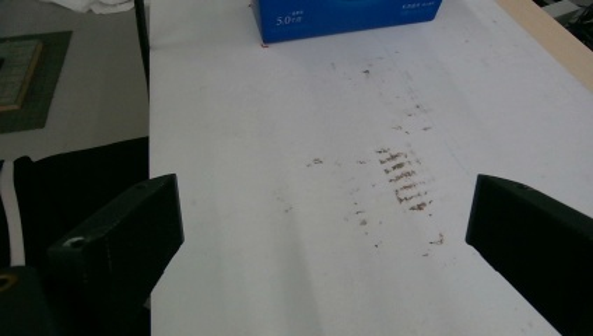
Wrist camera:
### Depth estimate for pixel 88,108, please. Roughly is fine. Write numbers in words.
one hundred eighteen centimetres

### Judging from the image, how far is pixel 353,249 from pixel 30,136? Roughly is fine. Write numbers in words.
one hundred thirty-five centimetres

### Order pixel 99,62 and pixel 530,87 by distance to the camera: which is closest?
pixel 530,87

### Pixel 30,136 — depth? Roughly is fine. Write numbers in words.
one hundred eleven centimetres

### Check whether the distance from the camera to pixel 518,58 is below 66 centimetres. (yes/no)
yes

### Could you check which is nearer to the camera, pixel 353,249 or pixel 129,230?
pixel 129,230

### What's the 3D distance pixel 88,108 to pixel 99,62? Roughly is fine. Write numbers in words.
twenty-seven centimetres

